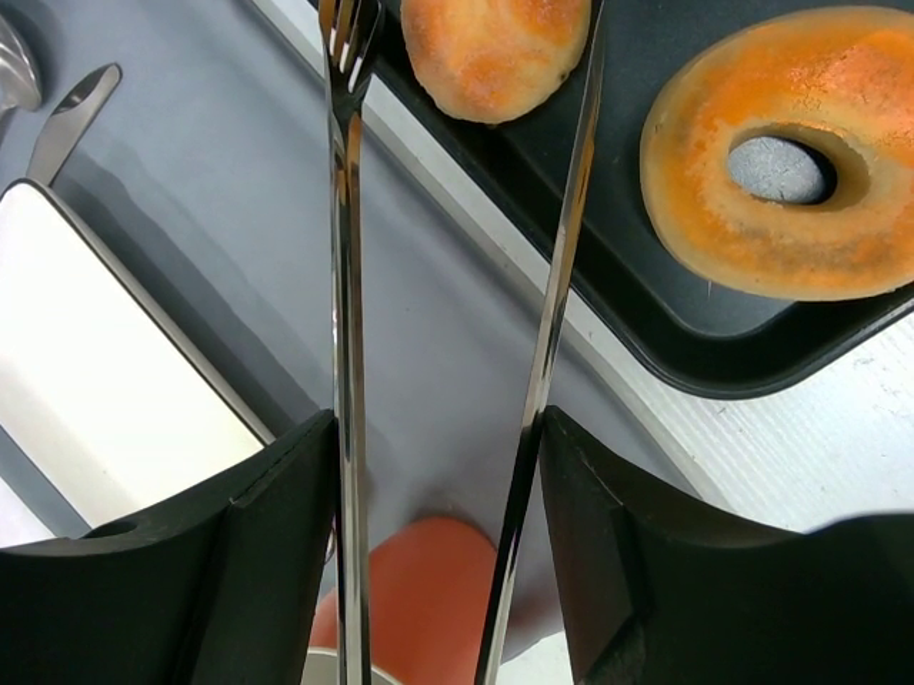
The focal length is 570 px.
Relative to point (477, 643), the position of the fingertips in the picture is higher.
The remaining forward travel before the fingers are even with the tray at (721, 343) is 5.7 cm.
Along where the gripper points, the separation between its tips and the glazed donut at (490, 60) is 10.7 cm.
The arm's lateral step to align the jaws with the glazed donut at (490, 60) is 1.6 cm right.
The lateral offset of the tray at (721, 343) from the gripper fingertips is 10.5 cm right.
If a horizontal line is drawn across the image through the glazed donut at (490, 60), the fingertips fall below it.
